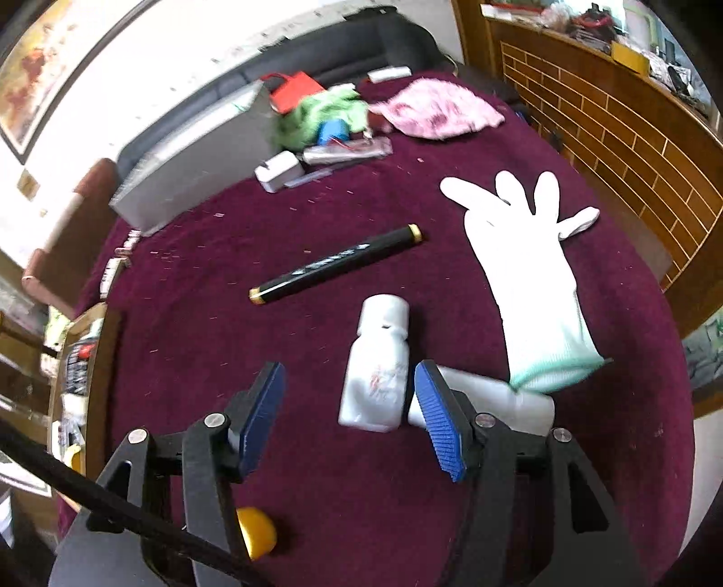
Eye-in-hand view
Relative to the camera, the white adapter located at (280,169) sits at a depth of 298 mm.
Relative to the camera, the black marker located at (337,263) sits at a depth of 216 mm.
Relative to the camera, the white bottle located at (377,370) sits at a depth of 150 mm.
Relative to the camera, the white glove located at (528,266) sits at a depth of 156 mm.
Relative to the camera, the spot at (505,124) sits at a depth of 250 mm.
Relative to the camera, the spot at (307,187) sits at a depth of 299 mm.
